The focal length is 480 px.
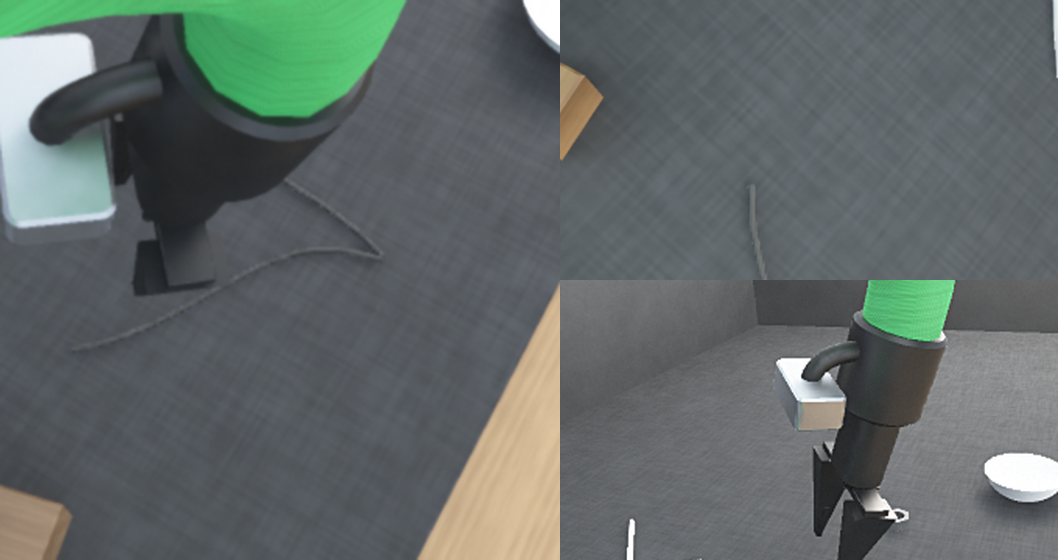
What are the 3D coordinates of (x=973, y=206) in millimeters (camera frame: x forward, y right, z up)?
(255, 88, -36)

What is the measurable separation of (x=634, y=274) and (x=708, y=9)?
0.449 feet

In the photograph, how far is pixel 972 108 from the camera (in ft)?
0.873

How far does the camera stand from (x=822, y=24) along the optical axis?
26.0 cm

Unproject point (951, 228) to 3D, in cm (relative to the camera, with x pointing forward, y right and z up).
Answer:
(25.1, 7.5, -4.6)

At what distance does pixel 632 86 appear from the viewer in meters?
0.235

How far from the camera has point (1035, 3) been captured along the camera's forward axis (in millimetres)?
287

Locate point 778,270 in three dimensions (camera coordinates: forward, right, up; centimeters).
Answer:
(23.1, -1.5, -6.4)

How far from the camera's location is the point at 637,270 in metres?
0.219

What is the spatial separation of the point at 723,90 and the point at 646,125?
42 mm

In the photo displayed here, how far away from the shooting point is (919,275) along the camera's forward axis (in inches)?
9.55

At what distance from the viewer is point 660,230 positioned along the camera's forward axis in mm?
224

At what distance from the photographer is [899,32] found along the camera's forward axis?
0.267m

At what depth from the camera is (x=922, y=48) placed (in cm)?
26.8
